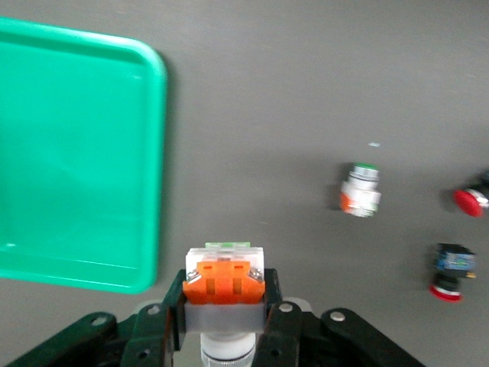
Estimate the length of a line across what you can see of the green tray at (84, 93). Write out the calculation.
Physical size ≈ 32.8 cm
Edge pixels: (72, 285), (84, 31)
Apparent size = √((84 − 72)² + (285 − 31)²) = 254 px
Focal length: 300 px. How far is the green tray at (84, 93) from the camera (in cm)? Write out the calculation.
Distance = focal length × physical size / apparent size = 300 × 32.8 / 254 = 38.7 cm
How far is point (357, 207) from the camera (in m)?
0.363
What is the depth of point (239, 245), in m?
0.157
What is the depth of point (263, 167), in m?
0.384
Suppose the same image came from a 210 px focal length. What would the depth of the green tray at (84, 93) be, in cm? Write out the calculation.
Distance = focal length × physical size / apparent size = 210 × 32.8 / 254 = 27.1 cm
